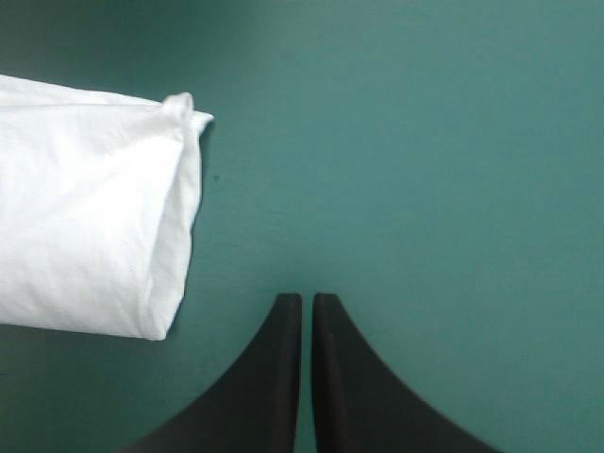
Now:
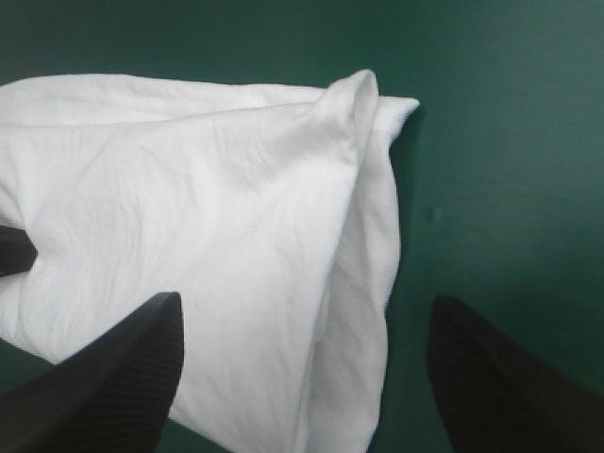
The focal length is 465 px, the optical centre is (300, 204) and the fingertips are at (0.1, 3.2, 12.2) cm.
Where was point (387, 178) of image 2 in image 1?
[196, 154]
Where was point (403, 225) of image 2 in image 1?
[202, 183]
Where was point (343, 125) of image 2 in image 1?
[178, 119]
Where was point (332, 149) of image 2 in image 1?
[169, 133]
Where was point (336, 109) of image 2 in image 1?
[174, 110]
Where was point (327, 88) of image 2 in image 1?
[163, 99]
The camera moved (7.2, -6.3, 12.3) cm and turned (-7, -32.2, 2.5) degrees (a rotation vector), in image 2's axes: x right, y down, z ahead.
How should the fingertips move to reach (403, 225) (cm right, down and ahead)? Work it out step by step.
In image 1: (202, 183)
Lens distortion: small
With the camera's turn undone = (202, 183) rotated by (7, 32.2, -2.5) degrees = (470, 120)
Parallax in y = 120 - 225 = -105 px
Pixels from centre = 120 - 204 = -84 px
Depth = (focal length * move down - pixels from centre * move ahead) / parallax = (465 * (-6.3) - (-84) * 12.3) / (-105) = (-2929.5 - (-1033.2)) / (-105) = -1896.3 / (-105) = 18.1 cm
Right of the camera = (x - centre x) * depth / focal length = (403 - 300) * 18.1 / 465 = 4.0 cm
Down from the camera = (y - centre y) * depth / focal length = (225 - 204) * 18.1 / 465 = 0.8 cm
Offset = (right, down, depth) - fingertips = (4.0, 0.8, 18.1) - (0.1, 3.2, 12.2) = (3.9, -2.4, 5.9) cm
Is that point where the fingertips would close? no
